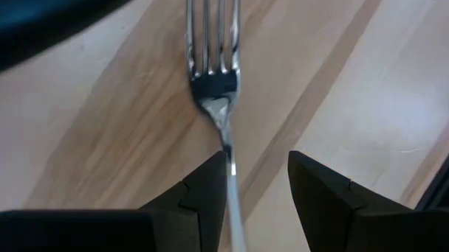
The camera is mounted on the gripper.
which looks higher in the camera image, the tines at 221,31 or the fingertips The tines at 221,31.
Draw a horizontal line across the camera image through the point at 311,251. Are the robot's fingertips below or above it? Above.
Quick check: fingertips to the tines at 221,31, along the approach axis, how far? 3.7 centimetres.
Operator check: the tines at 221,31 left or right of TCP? Left.
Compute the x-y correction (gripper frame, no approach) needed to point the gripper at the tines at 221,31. Left by 1.9 centimetres and up by 5.7 centimetres.
